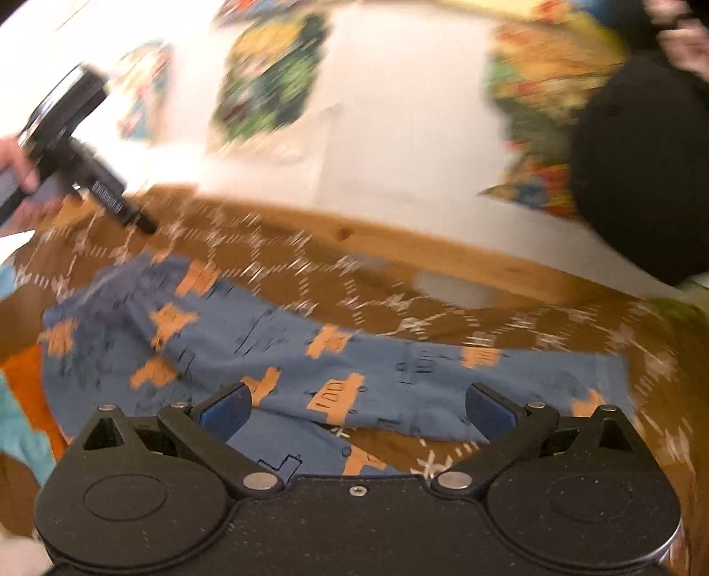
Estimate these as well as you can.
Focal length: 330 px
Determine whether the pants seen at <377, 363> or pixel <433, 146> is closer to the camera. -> Pretty sure it's the pants seen at <377, 363>.
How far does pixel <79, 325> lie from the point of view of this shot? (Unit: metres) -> I'd estimate 0.28 m.
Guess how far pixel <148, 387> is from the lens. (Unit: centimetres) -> That's 31 cm.
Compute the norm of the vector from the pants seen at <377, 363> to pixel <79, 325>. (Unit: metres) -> It comes to 0.37 m.
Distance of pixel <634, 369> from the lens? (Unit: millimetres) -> 275 mm or so.
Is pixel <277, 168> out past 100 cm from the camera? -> No.
